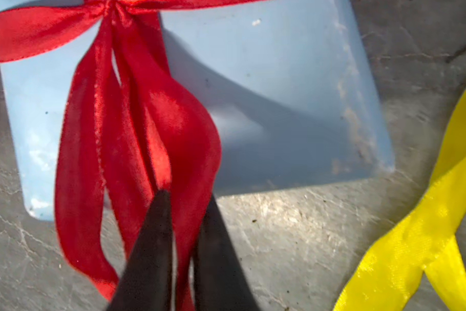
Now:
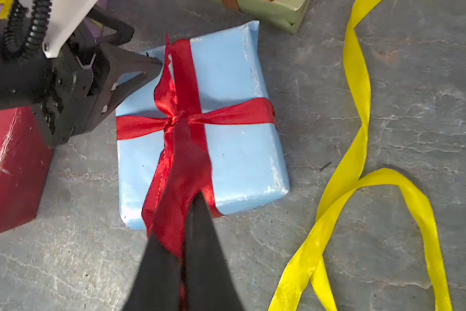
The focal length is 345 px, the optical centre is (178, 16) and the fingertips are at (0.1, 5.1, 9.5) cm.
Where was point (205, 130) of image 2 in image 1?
[164, 27]
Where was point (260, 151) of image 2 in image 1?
[306, 64]
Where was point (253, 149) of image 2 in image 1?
[288, 61]
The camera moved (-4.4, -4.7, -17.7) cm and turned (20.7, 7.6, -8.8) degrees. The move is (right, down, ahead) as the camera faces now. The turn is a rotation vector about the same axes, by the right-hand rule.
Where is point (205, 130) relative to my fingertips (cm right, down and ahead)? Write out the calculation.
Match in image 1: (164, 27)
Lens distortion: small
Without the rotation = (164, 27) rotated by (-20.7, -7.6, 8.8) degrees = (102, 154)
Parallax in x = 102 - 205 = -103 px
Pixels from centre = 102 - 178 = -76 px
Depth = (focal length * move right - pixels from centre * move ahead) / parallax = (345 * (-4.4) - (-76) * (-17.7)) / (-103) = (-1518 - 1345.2) / (-103) = -2863.2 / (-103) = 27.8 cm
Right of the camera ~ 2.2 cm
Down from the camera ~ 8.7 cm
Offset = (right, down, depth) - fingertips = (2.2, 8.7, 27.8) - (0.1, 5.1, 9.5) = (2.1, 3.6, 18.3) cm
Between the fingers? no
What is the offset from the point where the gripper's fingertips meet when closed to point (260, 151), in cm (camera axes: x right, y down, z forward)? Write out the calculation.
Match in image 1: (306, 64)
Lens distortion: small, but non-square pixels can throw off triangulation
Depth ~ 26.0 cm
Right of the camera ~ 6.2 cm
Down from the camera ~ 9.5 cm
Offset = (right, down, depth) - fingertips = (6.2, 9.5, 26.0) - (0.1, 5.1, 9.5) = (6.1, 4.4, 16.5) cm
Between the fingers? no
